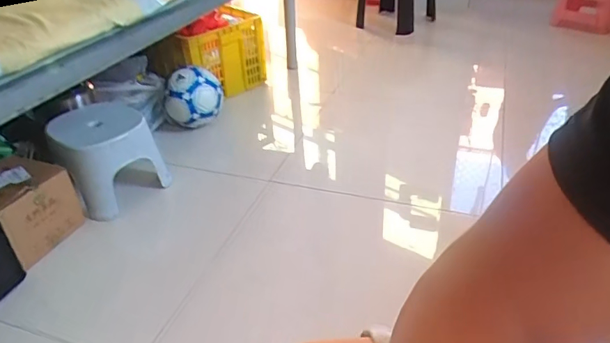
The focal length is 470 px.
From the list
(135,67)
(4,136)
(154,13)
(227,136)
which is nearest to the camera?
(154,13)

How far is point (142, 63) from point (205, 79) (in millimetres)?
272

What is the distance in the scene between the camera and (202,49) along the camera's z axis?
1.525 m

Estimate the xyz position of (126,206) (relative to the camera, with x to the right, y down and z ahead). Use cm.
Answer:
(-45.5, 8.8, 118.7)

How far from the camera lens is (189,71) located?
4.562 feet

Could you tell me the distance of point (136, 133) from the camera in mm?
1173

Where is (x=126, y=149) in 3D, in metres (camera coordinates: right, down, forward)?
(-0.445, -0.055, 1.159)

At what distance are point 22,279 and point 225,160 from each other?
0.899 metres

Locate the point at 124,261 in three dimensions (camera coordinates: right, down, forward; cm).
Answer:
(-46.7, 23.1, 120.3)

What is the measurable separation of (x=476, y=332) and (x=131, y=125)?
3.559 feet

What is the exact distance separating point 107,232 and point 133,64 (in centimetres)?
58.6

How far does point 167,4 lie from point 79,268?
66.7cm

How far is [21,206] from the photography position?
987 mm

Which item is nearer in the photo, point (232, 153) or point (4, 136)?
point (4, 136)

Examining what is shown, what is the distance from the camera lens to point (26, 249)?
3.324ft

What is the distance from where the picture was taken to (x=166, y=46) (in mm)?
1511

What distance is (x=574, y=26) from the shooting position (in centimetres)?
220.0

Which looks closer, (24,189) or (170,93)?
(24,189)

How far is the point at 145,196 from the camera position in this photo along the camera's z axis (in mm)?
1220

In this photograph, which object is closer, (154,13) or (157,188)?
(154,13)

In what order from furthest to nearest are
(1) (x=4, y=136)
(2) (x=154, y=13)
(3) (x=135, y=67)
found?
(3) (x=135, y=67)
(1) (x=4, y=136)
(2) (x=154, y=13)

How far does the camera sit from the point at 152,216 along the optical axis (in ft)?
4.063
